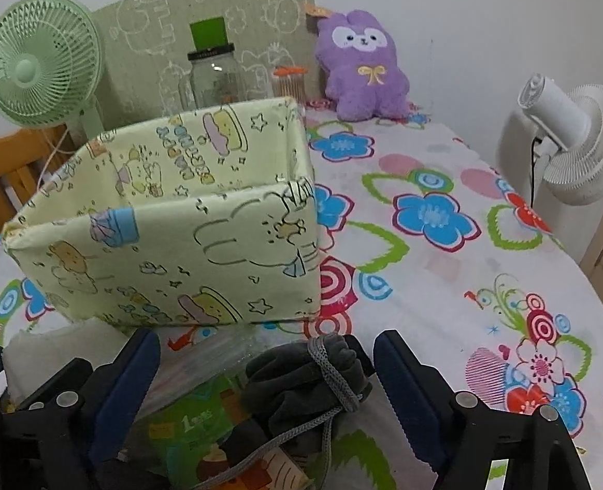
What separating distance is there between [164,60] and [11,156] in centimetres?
45.1

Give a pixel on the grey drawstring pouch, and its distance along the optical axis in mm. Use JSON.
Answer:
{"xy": [305, 386], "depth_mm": 134}

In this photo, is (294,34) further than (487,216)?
Yes

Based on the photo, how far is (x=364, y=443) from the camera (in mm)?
136

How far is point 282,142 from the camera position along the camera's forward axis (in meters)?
0.269

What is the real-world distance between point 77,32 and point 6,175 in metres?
0.537

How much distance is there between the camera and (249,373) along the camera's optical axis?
14.6 centimetres

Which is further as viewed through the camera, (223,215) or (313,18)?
(313,18)

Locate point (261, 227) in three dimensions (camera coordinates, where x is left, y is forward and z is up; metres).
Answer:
(0.018, 0.145, 0.008)

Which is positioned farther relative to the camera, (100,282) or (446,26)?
(446,26)

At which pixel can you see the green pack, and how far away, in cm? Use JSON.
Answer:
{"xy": [207, 428], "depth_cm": 12.4}

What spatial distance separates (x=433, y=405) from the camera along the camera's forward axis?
0.072 metres

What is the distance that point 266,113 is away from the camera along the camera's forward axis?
25.4cm

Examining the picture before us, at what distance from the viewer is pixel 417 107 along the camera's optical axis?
50.4cm

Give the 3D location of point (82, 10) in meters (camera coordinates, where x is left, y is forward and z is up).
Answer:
(0.275, 0.257, 0.315)

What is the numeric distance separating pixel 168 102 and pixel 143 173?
364 millimetres

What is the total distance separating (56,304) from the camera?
165mm

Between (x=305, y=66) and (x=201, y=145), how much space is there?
0.376 m

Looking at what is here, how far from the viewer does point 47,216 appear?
0.180 m
